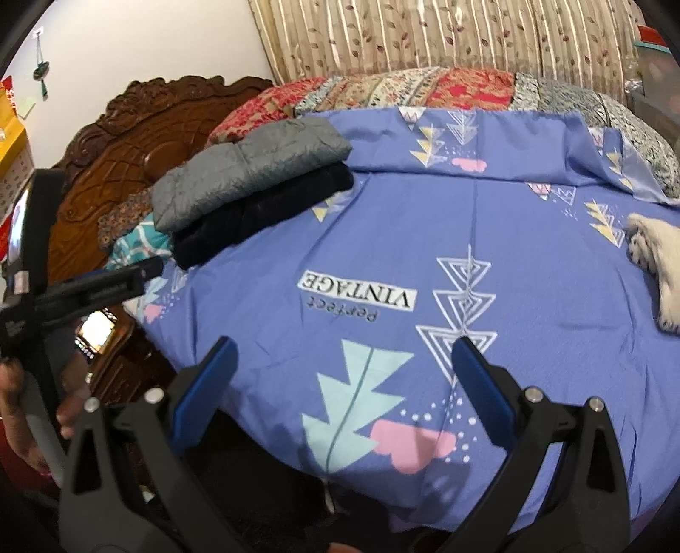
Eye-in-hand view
Query: in the picture how much farther away point column 369, row 326 is than point column 173, row 396
Measure in cm.
Result: 24.6
Query: Give me the depth of point column 378, row 68. Measure in cm.
Result: 105.9
Query: In this picture, how far from the camera is point column 365, row 358? Measure in cm.
Result: 28.1
Query: Can you tell how far point column 368, row 98 is from the camera? Measure in cm.
Result: 67.2
Query: I'd like the distance from the camera to point column 402, row 416. Measure in cm.
Result: 21.7
Query: Calculate the distance from point column 369, row 326 to point column 402, row 416. Measure in cm.
Result: 12.0
Query: In three-dimensional space, how far apart are point column 365, row 358 and point column 368, row 98? Measure in cm.
Result: 73.6
Query: Where along the depth axis is point column 248, row 294, counting from the camera? Measure in cm.
Result: 40.5
